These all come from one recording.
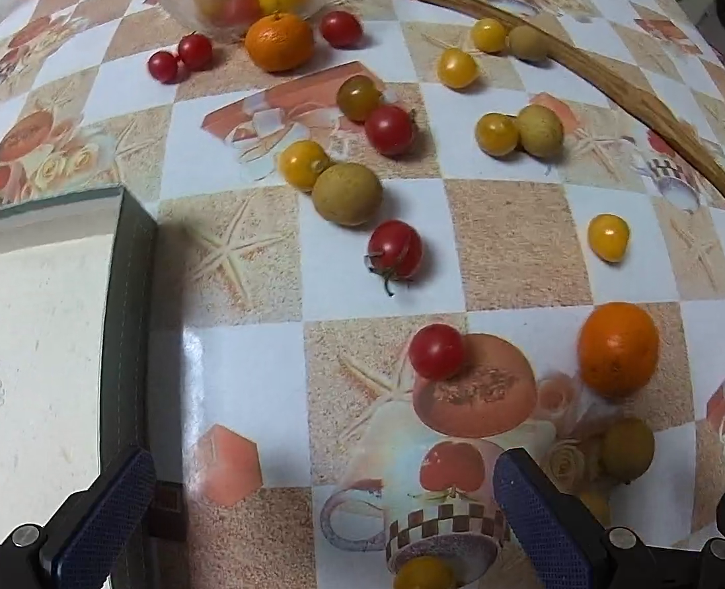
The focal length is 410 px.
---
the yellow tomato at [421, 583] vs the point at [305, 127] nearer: The yellow tomato at [421, 583].
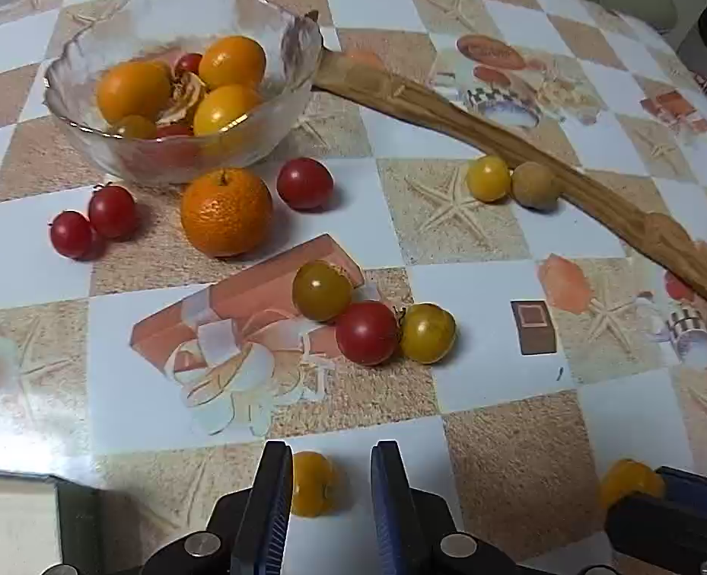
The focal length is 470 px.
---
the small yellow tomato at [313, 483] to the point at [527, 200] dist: 16.6 cm.
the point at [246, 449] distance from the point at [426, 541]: 9.2 cm.
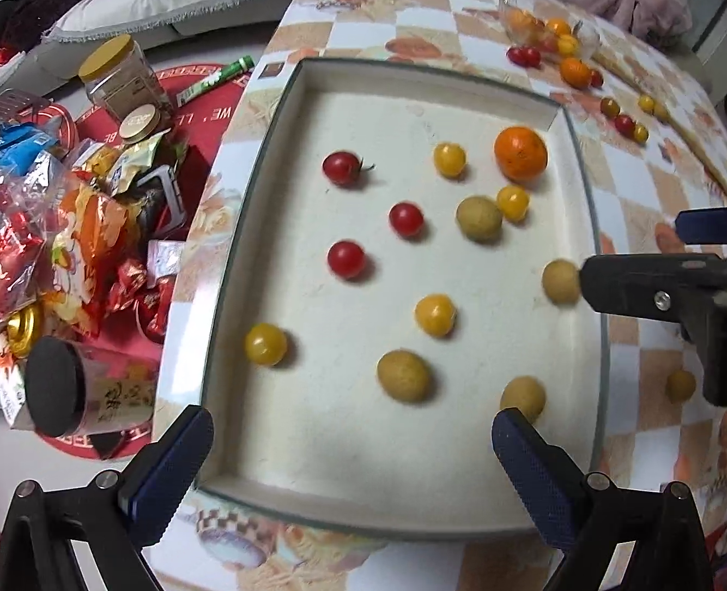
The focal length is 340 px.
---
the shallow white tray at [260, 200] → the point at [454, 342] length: 13.9 cm.
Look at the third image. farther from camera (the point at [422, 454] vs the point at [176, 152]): The point at [176, 152].
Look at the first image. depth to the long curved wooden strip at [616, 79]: 20.9 cm.
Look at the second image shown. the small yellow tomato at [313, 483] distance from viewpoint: 14.2 cm.
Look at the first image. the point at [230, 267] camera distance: 16.4 cm.
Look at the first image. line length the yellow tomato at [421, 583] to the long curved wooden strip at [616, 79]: 30.4 cm.
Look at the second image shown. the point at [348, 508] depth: 15.0 cm.
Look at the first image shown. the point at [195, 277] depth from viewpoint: 16.2 cm.
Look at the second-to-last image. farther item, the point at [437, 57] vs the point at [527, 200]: The point at [437, 57].
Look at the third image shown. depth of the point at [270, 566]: 14.3 cm.
